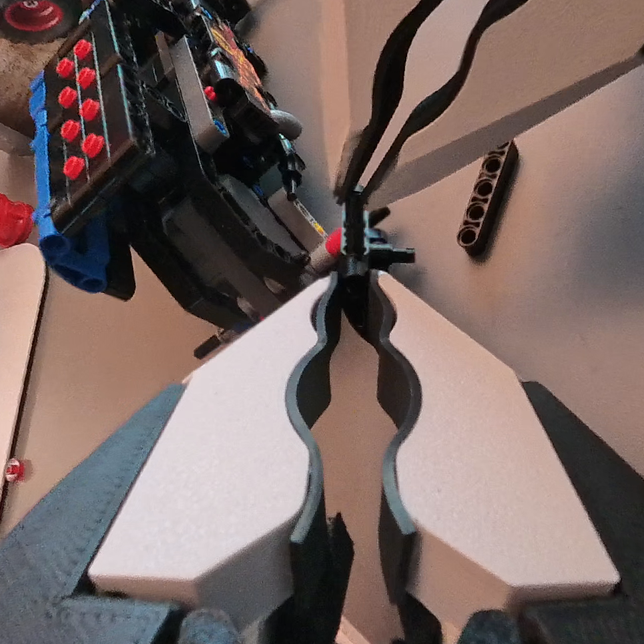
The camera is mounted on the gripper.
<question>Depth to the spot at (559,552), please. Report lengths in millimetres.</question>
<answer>About 64 millimetres.</answer>
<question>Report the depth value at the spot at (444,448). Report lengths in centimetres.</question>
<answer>Depth: 8.0 centimetres.</answer>
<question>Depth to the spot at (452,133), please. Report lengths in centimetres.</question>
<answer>It's 10.1 centimetres away.</answer>
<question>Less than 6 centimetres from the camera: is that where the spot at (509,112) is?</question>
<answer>no</answer>
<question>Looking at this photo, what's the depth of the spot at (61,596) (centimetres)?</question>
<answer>6.4 centimetres or so.</answer>
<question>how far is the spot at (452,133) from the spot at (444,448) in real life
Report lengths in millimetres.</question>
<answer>I get 59 millimetres.</answer>
